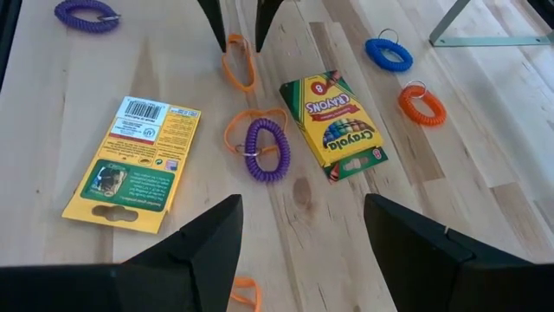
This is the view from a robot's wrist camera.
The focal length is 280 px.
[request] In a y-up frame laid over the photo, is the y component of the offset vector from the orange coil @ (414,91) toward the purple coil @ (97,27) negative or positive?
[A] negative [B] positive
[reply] [B] positive
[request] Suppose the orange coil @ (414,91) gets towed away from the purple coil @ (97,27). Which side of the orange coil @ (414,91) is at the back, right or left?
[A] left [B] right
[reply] [A] left
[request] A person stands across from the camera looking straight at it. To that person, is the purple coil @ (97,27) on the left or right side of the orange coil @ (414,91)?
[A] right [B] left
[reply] [A] right
